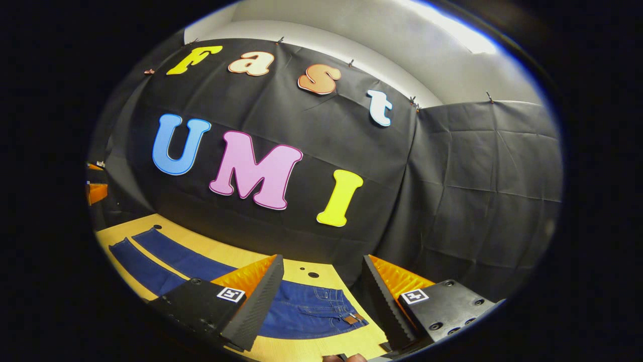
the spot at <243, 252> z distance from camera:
65.1 cm
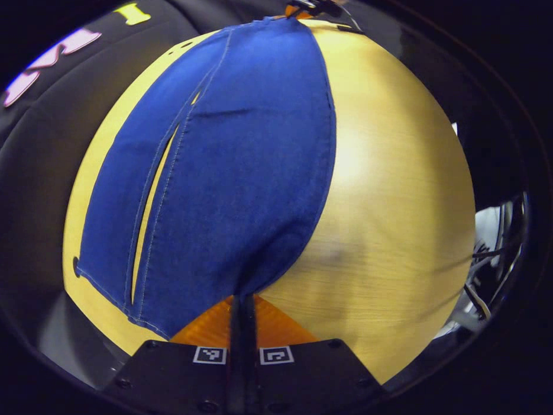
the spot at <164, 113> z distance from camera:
21.8 cm
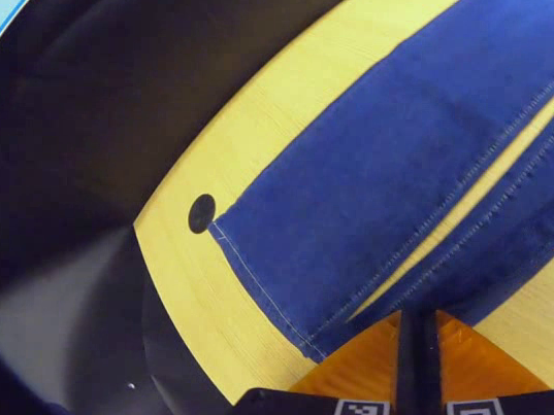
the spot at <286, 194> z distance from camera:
22.5 cm
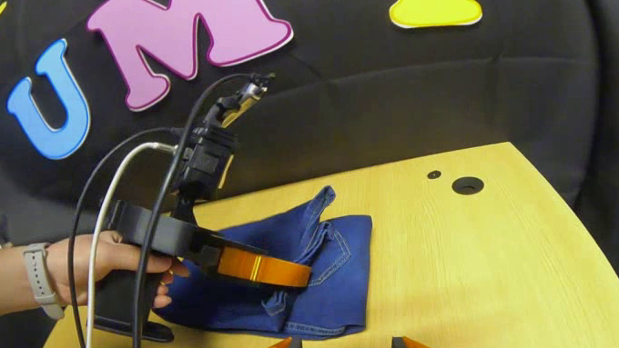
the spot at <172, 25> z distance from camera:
42.5 cm
